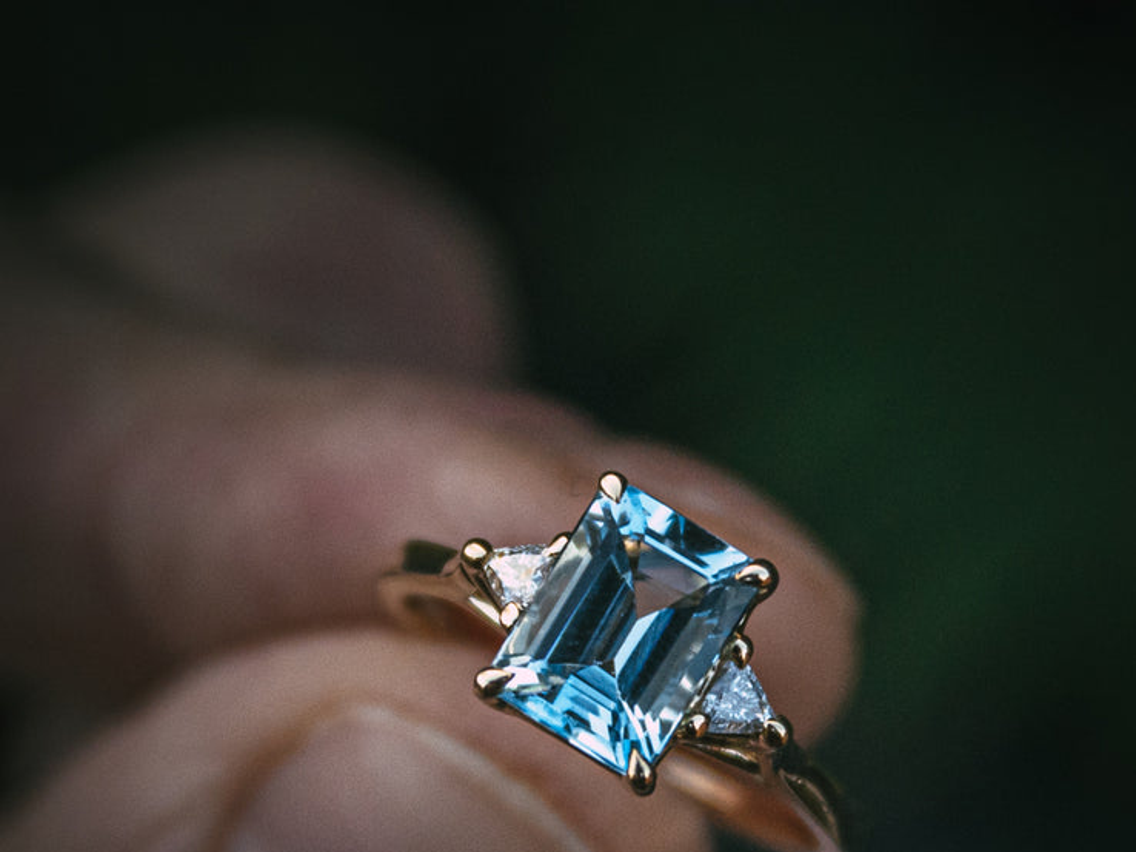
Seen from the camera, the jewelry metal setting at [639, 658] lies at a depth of 79 mm.
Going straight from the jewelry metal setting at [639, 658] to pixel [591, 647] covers 2 mm.
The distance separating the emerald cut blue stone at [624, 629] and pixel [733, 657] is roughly 4 mm.
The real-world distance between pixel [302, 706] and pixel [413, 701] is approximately 5 mm.
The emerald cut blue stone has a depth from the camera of 79 mm.
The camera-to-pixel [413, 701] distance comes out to 88 mm.
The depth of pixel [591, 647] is 79 mm.
